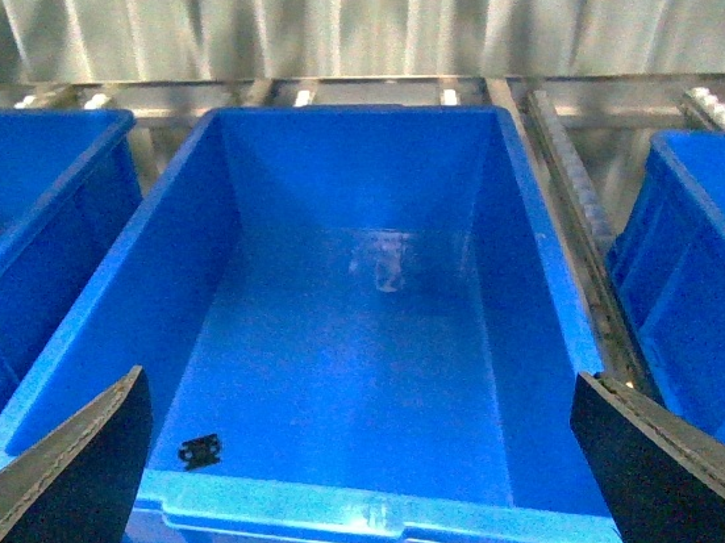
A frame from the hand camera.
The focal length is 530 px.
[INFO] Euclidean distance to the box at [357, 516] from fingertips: 17.1 cm.
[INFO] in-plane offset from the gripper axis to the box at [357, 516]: Right: 1.0 cm, then down: 15.1 cm.
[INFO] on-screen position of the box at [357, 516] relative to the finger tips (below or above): Below.
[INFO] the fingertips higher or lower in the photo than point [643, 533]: Higher.
